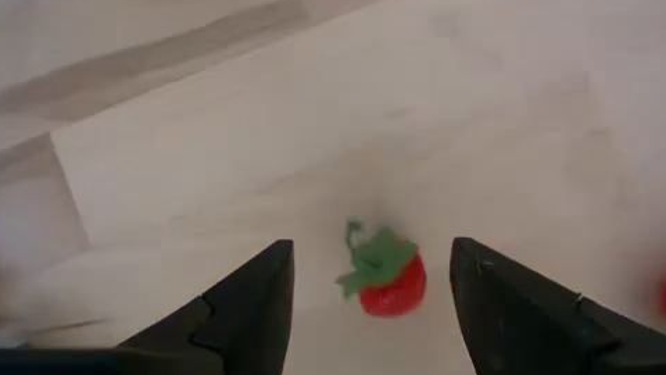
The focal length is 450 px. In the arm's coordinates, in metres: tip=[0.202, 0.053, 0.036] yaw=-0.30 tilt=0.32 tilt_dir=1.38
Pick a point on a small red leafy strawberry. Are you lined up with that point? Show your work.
Small red leafy strawberry: at (389, 279)
Where the gripper would land: (354, 233)
Gap right in the image ≈ 0.012 m
Gap up in the image ≈ -0.014 m
Image right, in the arm's axes = (cos(yaw), sin(yaw)) = (cos(-0.30), sin(-0.30)) = (0.955, -0.296)
Image up, in the arm's axes = (-sin(yaw), cos(yaw)) = (0.296, 0.955)
Move = gap right * image right + gap up * image up = 0.012 * (0.955, -0.296) + (-0.014) * (0.296, 0.955) = (0.007, -0.017) m
New position = tip + move = (0.202, 0.053) + (0.007, -0.017) = (0.209, 0.036) m
Distance to move = sqrt(0.007^2 + (-0.017)^2) = 0.018 m
Lined up (within 0.02 m)? 0.018 < 0.02, so yes
